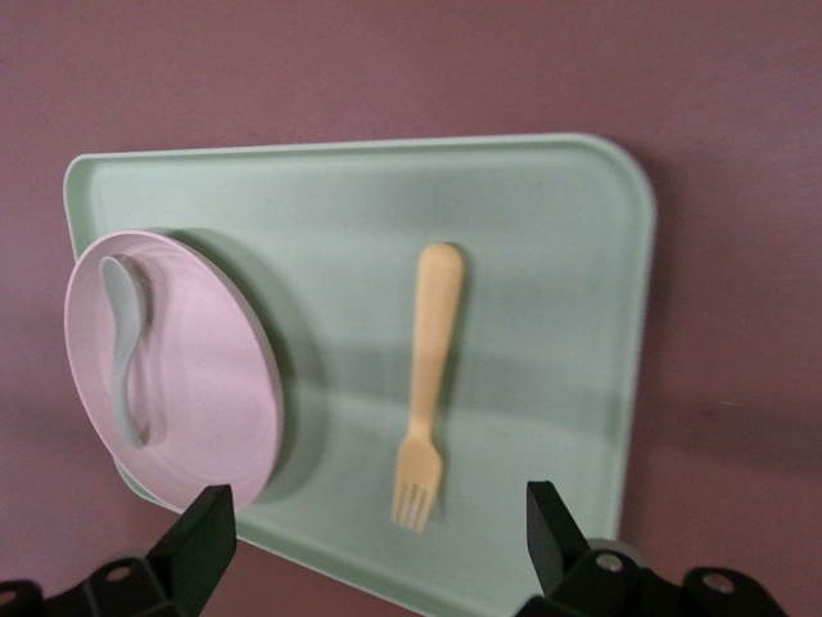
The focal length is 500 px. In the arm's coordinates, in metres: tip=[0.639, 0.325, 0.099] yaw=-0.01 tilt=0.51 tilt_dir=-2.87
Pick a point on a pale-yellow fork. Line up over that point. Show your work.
Pale-yellow fork: at (428, 386)
Spot straight below the gripper: (483, 386)
Gap right in the picture ≈ -0.029 m
Gap up in the picture ≈ -0.003 m
Picture right, in the arm's axes = (cos(yaw), sin(yaw)) = (cos(-0.01), sin(-0.01)) = (1.000, -0.010)
Picture up, in the arm's axes = (-sin(yaw), cos(yaw)) = (0.010, 1.000)
Move = gap right · picture right + gap up · picture up = -0.029 · (1.000, -0.010) + (-0.003) · (0.010, 1.000) = (-0.029, -0.003) m
Goal = tip + move = (0.639, 0.325) + (-0.029, -0.003) = (0.610, 0.322) m
Length of the move = √((-0.029)² + (-0.003)²) = 0.029 m
Already lined up (within 0.02 m)? 0.029 ≥ 0.02, so no
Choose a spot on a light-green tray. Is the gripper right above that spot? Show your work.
Light-green tray: at (540, 257)
Spot straight below the gripper: (483, 386)
Gap right in the picture ≈ 0.024 m
Gap up in the picture ≈ 0.066 m
Picture right, in the arm's axes = (cos(yaw), sin(yaw)) = (cos(-0.01), sin(-0.01)) = (1.000, -0.010)
Picture up, in the arm's axes = (-sin(yaw), cos(yaw)) = (0.010, 1.000)
Move = gap right · picture right + gap up · picture up = 0.024 · (1.000, -0.010) + 0.066 · (0.010, 1.000) = (0.025, 0.066) m
Goal = tip + move = (0.639, 0.325) + (0.025, 0.066) = (0.664, 0.391) m
Length of the move = √(0.025² + 0.066²) = 0.071 m
Lined up (within 0.02 m)? 0.071 ≥ 0.02, so no
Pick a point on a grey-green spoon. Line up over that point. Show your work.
Grey-green spoon: at (126, 348)
Spot straight below the gripper: (483, 386)
Gap right in the picture ≈ -0.247 m
Gap up in the picture ≈ -0.009 m (as if seen from straight overhead; perspective puts the point's pixel above the landing spot)
Picture right, in the arm's axes = (cos(yaw), sin(yaw)) = (cos(-0.01), sin(-0.01)) = (1.000, -0.010)
Picture up, in the arm's axes = (-sin(yaw), cos(yaw)) = (0.010, 1.000)
Move = gap right · picture right + gap up · picture up = -0.247 · (1.000, -0.010) + (-0.009) · (0.010, 1.000) = (-0.247, -0.007) m
Goal = tip + move = (0.639, 0.325) + (-0.247, -0.007) = (0.392, 0.318) m
Length of the move = √((-0.247)² + (-0.007)²) = 0.247 m
Already lined up (within 0.02 m)? 0.247 ≥ 0.02, so no
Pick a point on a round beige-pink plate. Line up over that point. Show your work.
Round beige-pink plate: at (207, 386)
Spot straight below the gripper: (483, 386)
Gap right in the picture ≈ -0.194 m
Gap up in the picture ≈ -0.034 m
Picture right, in the arm's axes = (cos(yaw), sin(yaw)) = (cos(-0.01), sin(-0.01)) = (1.000, -0.010)
Picture up, in the arm's axes = (-sin(yaw), cos(yaw)) = (0.010, 1.000)
Move = gap right · picture right + gap up · picture up = -0.194 · (1.000, -0.010) + (-0.034) · (0.010, 1.000) = (-0.194, -0.032) m
Goal = tip + move = (0.639, 0.325) + (-0.194, -0.032) = (0.445, 0.293) m
Length of the move = √((-0.194)² + (-0.032)²) = 0.197 m
Already lined up (within 0.02 m)? 0.197 ≥ 0.02, so no
